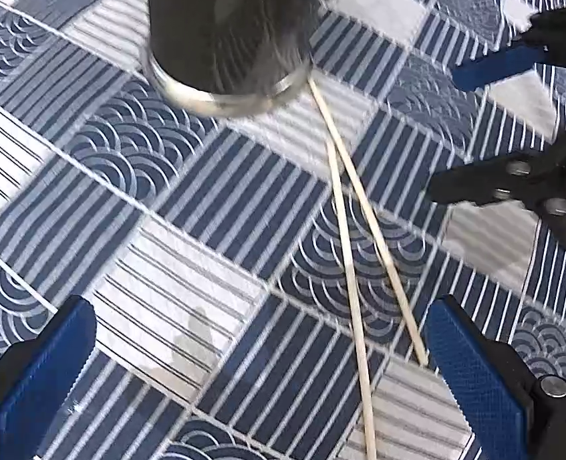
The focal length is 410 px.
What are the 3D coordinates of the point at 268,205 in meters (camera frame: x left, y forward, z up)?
(0.008, 0.229, 0.014)

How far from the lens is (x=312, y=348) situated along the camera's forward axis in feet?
0.676

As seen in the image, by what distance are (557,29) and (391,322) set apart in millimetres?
197

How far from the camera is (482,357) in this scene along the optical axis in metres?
0.085

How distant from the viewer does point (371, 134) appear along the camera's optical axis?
26.0 cm

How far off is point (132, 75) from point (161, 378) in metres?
0.188

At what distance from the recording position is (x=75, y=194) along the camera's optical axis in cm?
21.0

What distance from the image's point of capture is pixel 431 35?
31.2 cm

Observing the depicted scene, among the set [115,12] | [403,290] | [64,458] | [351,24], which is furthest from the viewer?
[351,24]

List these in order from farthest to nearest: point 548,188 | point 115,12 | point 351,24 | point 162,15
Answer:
1. point 351,24
2. point 115,12
3. point 162,15
4. point 548,188

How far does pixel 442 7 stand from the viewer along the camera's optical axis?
33.2cm

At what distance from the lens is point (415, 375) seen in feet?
0.688

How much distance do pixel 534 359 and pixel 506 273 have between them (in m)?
0.062

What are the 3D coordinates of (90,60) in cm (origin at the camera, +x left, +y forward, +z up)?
(13.2, 24.3, 11.4)

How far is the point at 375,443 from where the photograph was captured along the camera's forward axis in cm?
19.3

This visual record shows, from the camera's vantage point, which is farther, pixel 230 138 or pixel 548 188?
pixel 230 138

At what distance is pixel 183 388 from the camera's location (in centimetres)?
18.7

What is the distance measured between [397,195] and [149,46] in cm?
19.5

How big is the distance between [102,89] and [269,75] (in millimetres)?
110

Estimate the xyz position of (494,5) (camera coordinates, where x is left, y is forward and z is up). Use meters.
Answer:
(-0.238, 0.357, 0.237)

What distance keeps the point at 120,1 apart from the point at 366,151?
0.221 meters

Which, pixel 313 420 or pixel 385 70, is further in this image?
pixel 385 70

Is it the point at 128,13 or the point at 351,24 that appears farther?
the point at 351,24
